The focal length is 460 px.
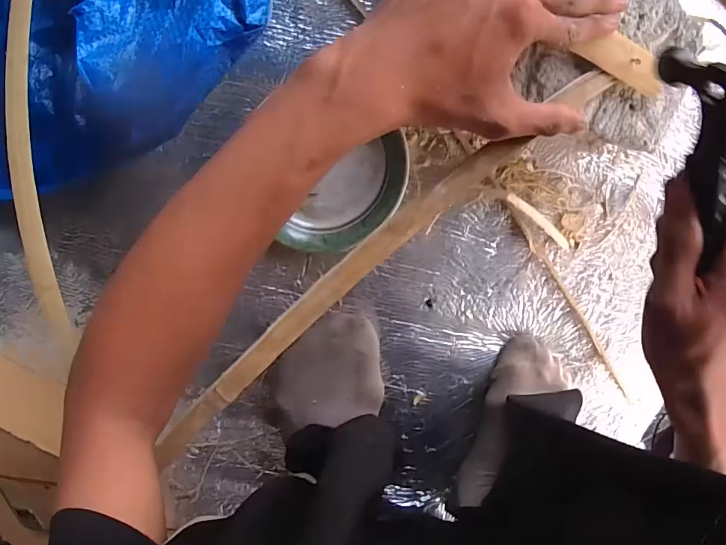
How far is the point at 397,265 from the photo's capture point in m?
0.388

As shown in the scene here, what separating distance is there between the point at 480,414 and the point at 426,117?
32.1 cm

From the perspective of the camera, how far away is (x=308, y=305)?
0.284m

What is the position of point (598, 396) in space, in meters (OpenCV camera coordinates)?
(0.250, 0.137, 0.439)

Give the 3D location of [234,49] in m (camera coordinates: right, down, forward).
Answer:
(-0.085, -0.128, 0.244)

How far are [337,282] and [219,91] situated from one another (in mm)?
199

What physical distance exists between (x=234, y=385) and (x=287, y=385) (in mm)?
121

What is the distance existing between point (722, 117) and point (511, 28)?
0.358 feet

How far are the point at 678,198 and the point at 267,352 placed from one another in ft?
0.843

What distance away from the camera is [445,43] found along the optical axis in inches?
7.82

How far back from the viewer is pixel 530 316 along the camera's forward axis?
40.9 centimetres

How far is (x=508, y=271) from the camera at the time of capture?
1.285 ft

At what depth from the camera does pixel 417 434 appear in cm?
45.1

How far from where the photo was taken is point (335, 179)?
1.201 ft

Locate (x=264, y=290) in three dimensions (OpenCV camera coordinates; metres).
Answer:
(-0.087, 0.014, 0.399)

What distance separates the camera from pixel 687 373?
20.0cm

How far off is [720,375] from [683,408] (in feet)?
0.100

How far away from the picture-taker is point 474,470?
1.379ft
